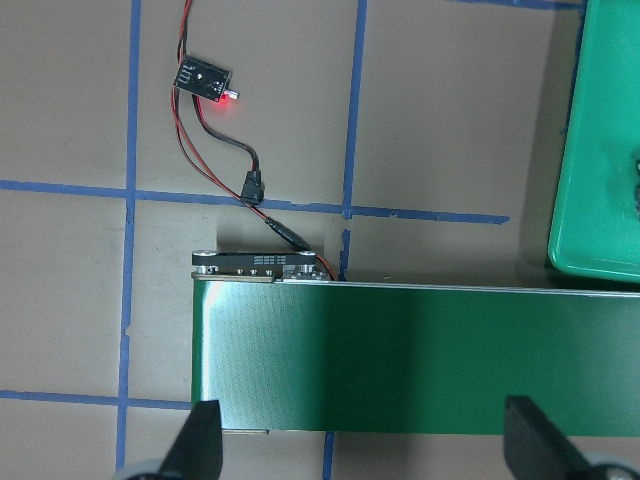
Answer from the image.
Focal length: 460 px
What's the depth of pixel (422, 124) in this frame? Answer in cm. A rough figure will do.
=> 51
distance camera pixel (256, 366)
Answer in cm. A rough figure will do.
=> 46
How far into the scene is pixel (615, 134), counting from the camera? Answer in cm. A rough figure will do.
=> 52
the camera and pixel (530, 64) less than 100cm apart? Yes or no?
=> yes
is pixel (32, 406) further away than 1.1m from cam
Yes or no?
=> no
